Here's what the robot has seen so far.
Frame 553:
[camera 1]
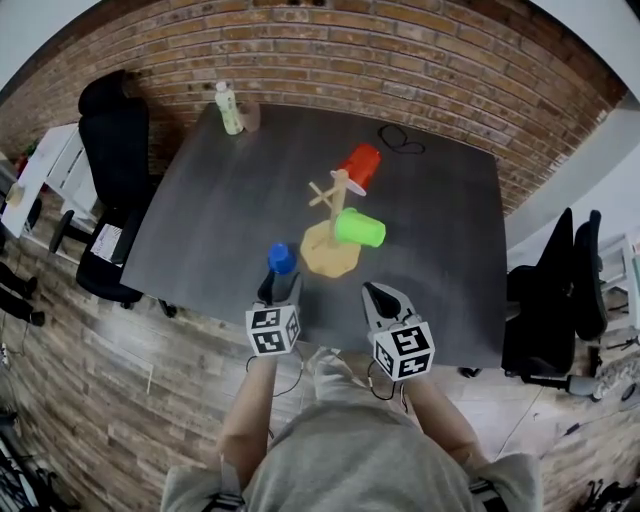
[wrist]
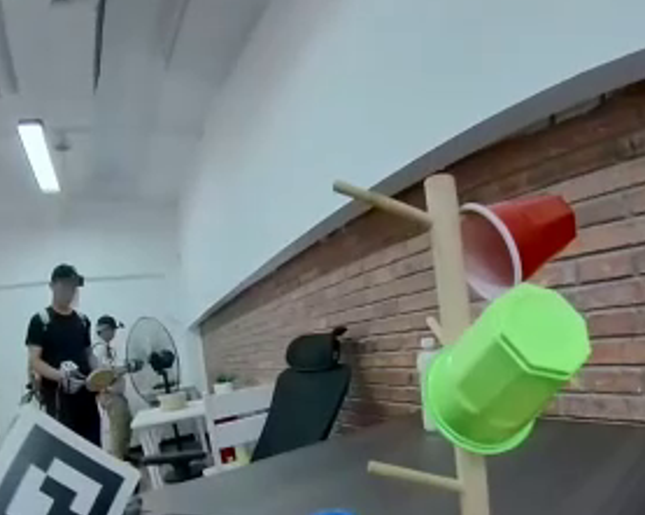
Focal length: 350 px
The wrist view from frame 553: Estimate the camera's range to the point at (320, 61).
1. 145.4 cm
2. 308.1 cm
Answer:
1.
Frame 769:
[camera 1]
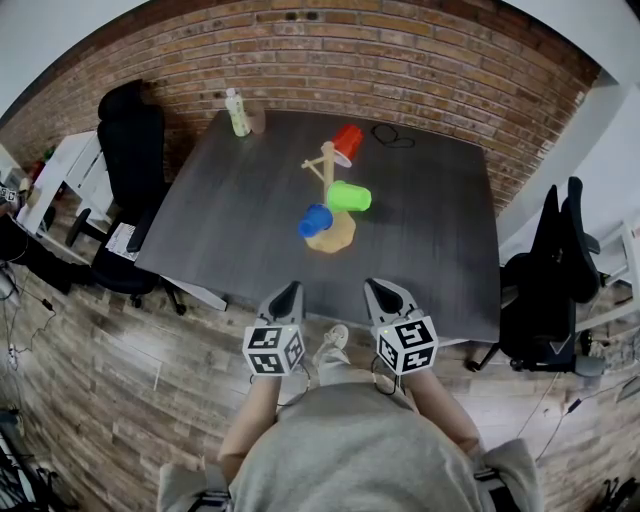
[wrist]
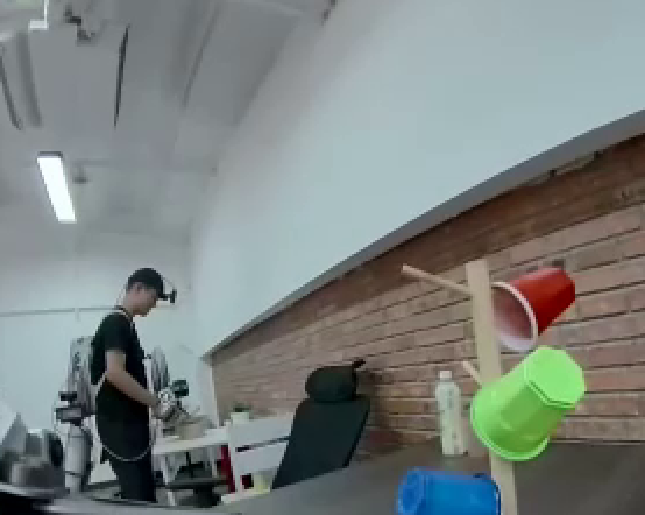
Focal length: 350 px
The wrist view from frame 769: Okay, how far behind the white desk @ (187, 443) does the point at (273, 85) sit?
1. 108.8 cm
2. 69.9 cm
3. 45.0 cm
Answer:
2.
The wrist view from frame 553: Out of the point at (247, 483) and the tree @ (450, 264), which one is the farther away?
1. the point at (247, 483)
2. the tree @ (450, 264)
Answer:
1.
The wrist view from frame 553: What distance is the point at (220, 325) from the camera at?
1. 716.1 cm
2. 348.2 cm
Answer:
2.
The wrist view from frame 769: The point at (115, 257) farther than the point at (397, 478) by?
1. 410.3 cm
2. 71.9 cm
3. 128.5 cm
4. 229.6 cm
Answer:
1.
